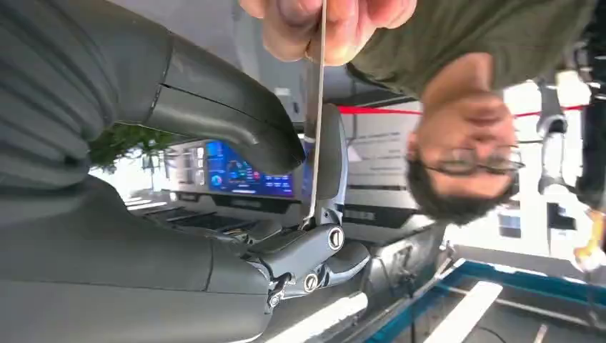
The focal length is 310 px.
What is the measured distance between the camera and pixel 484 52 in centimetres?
56.7

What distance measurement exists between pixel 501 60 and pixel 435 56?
14.1cm

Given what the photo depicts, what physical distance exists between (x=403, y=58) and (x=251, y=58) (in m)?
0.791

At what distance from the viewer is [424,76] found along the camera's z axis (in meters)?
0.578

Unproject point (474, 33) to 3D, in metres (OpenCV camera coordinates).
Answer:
(0.308, -0.252, 0.552)

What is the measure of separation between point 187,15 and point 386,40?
1.930 metres

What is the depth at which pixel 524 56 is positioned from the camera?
594 mm

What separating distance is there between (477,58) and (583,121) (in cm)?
128.9

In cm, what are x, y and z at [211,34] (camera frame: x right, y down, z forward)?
(-69.5, -105.7, 233.4)

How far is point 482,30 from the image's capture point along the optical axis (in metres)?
0.552

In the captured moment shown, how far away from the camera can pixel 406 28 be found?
20.83 inches

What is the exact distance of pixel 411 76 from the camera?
22.85 inches

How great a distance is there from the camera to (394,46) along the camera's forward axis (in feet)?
1.767

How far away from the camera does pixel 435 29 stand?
53.8 centimetres

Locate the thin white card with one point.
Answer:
(316, 128)
